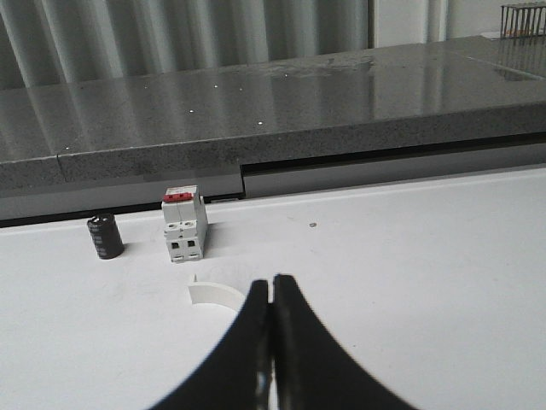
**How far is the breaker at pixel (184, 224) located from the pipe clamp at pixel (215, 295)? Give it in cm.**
9.8 centimetres

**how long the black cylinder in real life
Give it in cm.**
5.4 centimetres

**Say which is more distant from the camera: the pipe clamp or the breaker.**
The breaker

